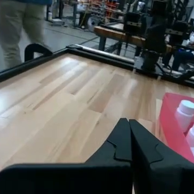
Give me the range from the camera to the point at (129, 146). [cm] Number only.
7.0
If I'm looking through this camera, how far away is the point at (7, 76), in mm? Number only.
492
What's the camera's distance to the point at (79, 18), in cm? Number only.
499.2
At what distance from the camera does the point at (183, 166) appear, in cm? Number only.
4.0
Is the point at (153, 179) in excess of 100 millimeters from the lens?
Nope
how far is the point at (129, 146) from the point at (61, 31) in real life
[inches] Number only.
197.1
